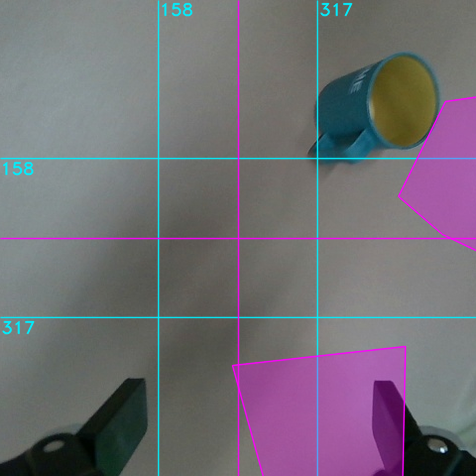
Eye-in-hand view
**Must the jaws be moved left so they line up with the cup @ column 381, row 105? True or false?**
false

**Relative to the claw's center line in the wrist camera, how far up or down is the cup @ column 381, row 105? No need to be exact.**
18 cm up

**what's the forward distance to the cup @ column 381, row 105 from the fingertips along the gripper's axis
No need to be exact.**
25 cm

